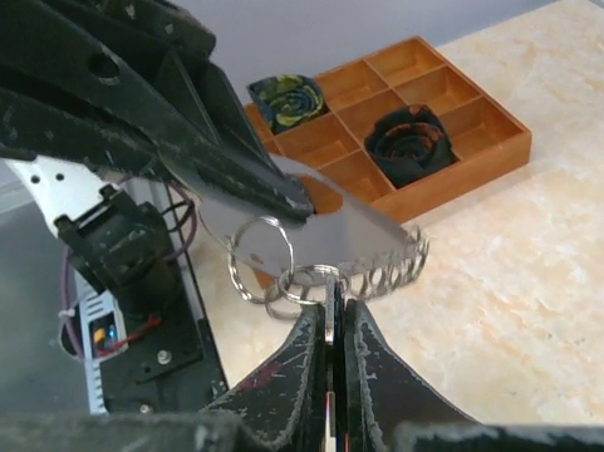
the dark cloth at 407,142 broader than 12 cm No.
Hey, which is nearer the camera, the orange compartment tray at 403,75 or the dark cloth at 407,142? dark cloth
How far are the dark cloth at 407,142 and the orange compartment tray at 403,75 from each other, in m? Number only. 0.181
